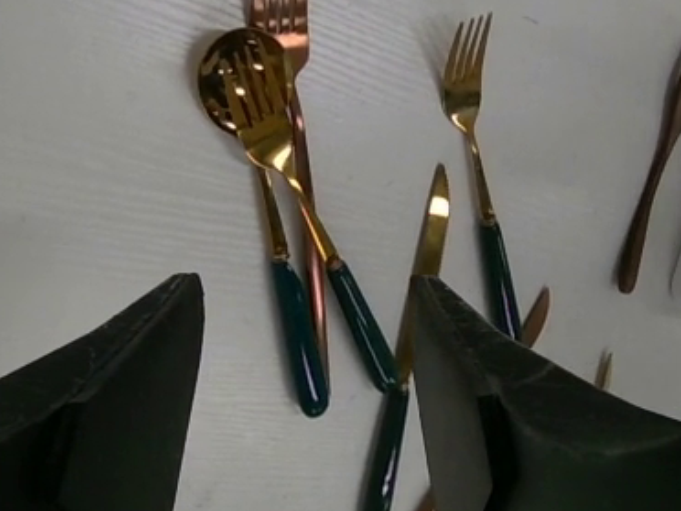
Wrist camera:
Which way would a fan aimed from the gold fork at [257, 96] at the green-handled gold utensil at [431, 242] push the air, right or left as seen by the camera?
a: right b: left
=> a: right
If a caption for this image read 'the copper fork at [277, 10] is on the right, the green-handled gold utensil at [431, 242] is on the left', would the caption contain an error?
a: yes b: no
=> a: yes
